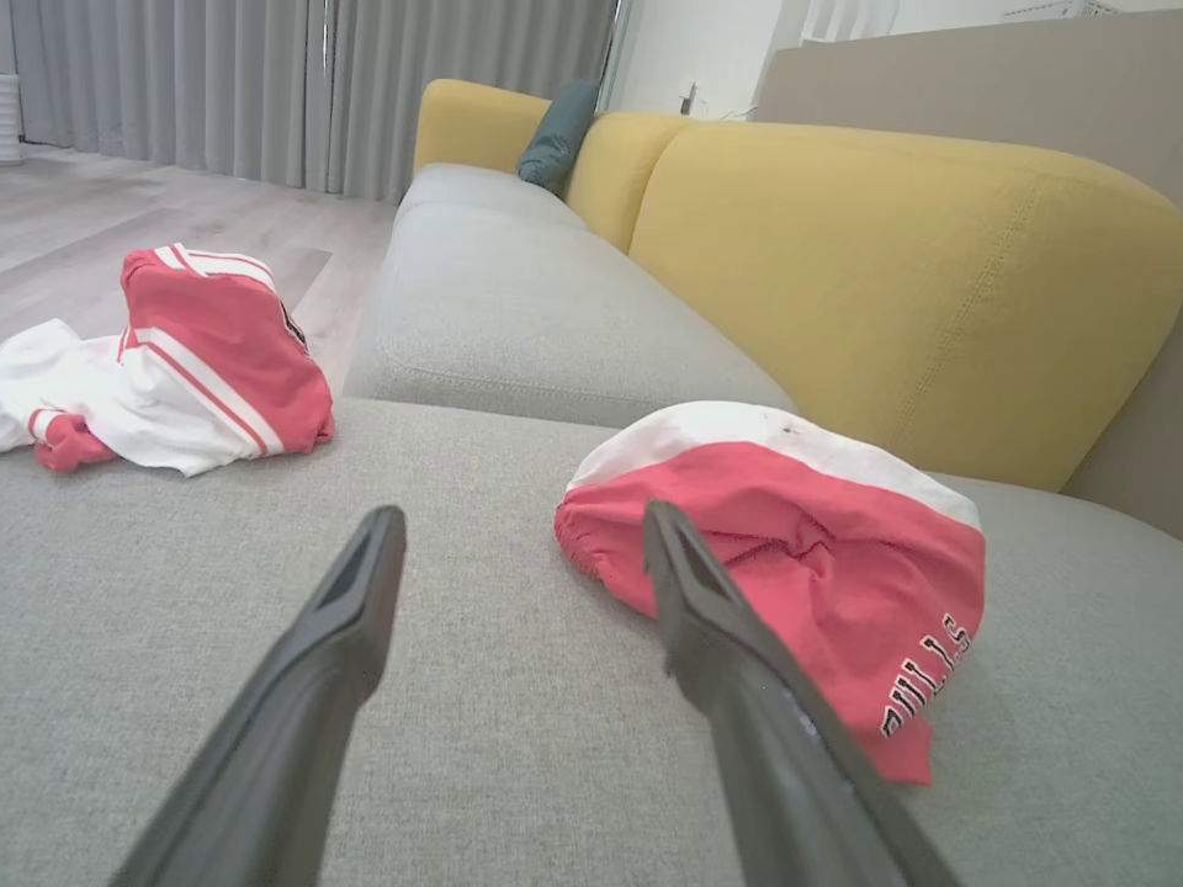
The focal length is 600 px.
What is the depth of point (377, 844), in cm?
18.9
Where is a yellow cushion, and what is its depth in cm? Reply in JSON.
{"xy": [940, 275], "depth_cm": 63.7}
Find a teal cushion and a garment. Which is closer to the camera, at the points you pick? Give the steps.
Teal cushion: pixel (546, 164), depth ≈ 227.7 cm
Garment: pixel (847, 543), depth ≈ 24.2 cm
Compare the depths: 24.2 < 227.7
Closer to the camera: garment
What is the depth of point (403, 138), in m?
3.375
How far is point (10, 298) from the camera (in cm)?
138.2
